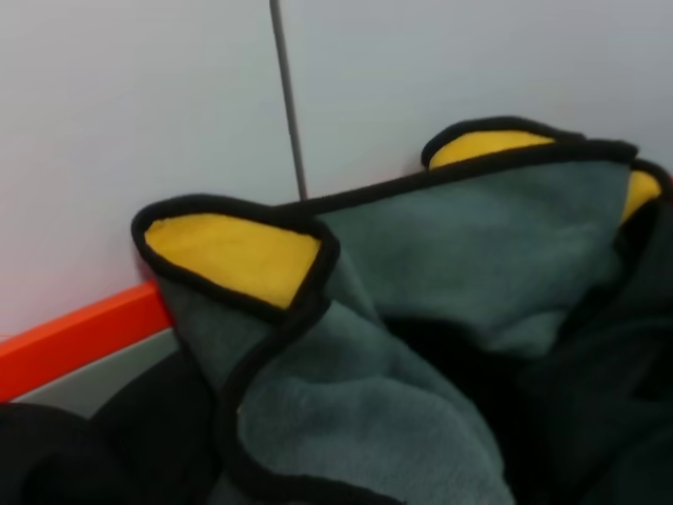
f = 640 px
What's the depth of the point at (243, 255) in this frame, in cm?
It's 34.7 centimeters away.

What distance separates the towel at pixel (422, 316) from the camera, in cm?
I'd estimate 34.9 centimeters.

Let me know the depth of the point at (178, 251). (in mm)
339 millimeters.

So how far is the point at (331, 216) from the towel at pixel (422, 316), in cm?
Close to 7.8 centimeters.

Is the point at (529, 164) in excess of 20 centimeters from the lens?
Yes.

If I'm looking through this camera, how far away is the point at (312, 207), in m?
Maybe 0.373 meters.

